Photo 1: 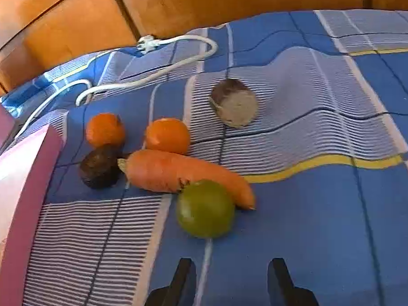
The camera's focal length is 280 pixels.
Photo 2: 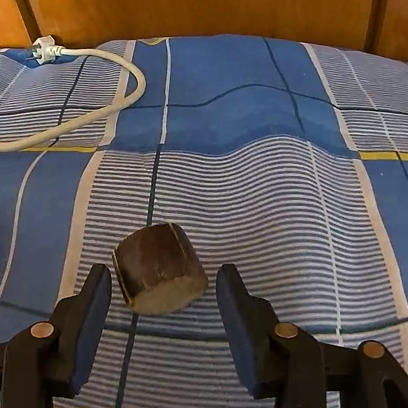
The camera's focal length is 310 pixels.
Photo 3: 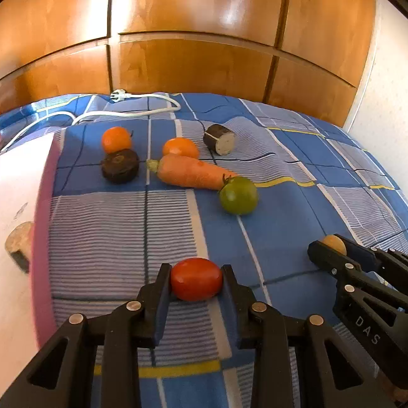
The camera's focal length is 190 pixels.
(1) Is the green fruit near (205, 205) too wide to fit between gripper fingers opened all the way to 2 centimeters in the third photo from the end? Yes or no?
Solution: yes
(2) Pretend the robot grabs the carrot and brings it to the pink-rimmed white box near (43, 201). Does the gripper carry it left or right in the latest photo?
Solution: left
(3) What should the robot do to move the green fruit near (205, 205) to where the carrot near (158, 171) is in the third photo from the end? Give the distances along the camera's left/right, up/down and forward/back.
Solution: left by 3.4 centimeters, up by 2.1 centimeters, forward by 3.4 centimeters
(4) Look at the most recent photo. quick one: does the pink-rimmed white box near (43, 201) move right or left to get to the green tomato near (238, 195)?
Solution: right
